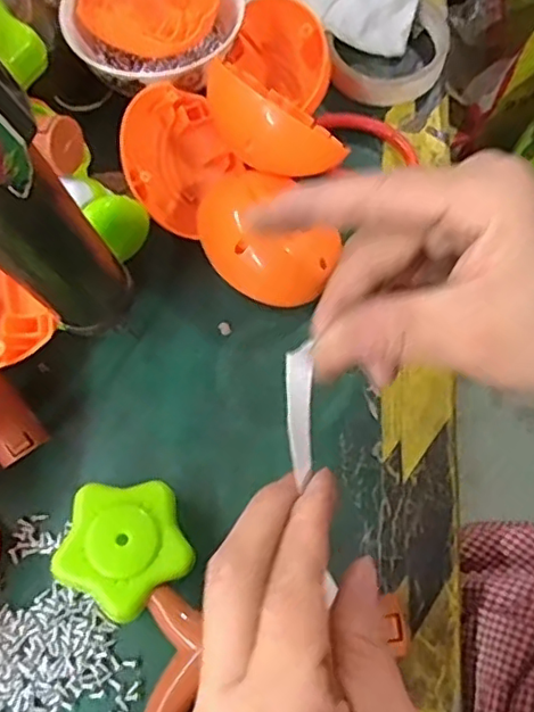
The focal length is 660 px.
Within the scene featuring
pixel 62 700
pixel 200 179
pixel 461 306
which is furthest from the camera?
pixel 200 179

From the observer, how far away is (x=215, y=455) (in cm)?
38.1

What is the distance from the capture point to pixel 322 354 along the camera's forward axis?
0.20m

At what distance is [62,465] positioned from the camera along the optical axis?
390 mm

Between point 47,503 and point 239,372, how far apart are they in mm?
132

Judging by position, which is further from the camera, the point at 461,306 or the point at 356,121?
the point at 356,121

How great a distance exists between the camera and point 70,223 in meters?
0.28

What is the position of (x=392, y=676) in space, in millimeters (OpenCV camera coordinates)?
(37, 96, 198)

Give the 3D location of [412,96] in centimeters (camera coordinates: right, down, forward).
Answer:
(9.8, -17.4, 44.4)

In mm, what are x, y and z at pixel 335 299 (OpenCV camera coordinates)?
(23, -19, 225)

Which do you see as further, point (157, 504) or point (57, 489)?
point (57, 489)

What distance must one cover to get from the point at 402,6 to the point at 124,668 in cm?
44.5

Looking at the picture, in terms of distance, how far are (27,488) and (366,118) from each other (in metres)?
0.31

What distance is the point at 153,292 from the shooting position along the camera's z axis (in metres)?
0.40

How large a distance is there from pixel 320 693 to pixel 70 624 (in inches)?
8.85

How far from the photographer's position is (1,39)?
1.195 ft

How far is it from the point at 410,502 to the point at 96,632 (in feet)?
0.60

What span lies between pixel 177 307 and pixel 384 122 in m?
0.19

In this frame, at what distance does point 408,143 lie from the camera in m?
0.43

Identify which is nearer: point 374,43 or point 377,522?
point 377,522

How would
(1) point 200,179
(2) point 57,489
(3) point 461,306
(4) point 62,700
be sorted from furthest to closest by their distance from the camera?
(1) point 200,179 → (2) point 57,489 → (4) point 62,700 → (3) point 461,306

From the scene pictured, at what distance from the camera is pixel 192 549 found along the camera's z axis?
1.143 ft

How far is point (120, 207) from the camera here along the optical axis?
0.37 meters
